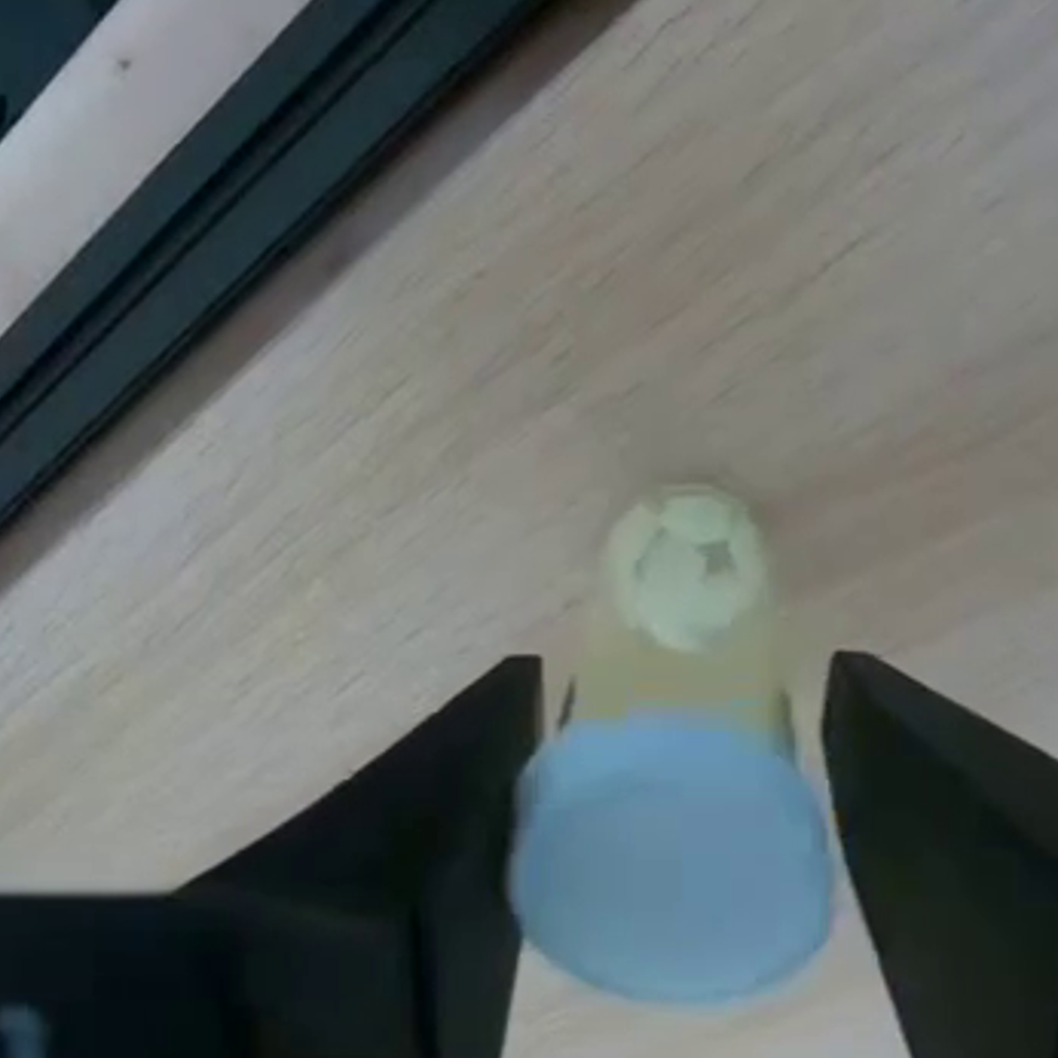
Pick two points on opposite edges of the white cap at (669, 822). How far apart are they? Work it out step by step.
Real span ≈ 2.5 cm
Endpoints: (669, 717), (669, 1001)
Span in the image = 1001 − 717 = 284 px
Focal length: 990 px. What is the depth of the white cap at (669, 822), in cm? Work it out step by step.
Distance = focal length × real span ÷ span in the image = 990 × 2.5 ÷ 284 = 8.7 cm
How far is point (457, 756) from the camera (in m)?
0.078
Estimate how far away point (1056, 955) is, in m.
0.061
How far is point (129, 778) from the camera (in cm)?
16.5
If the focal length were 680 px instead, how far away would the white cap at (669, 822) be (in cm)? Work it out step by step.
Distance = focal length × real span ÷ span in the image = 680 × 2.5 ÷ 284 = 6.0 cm
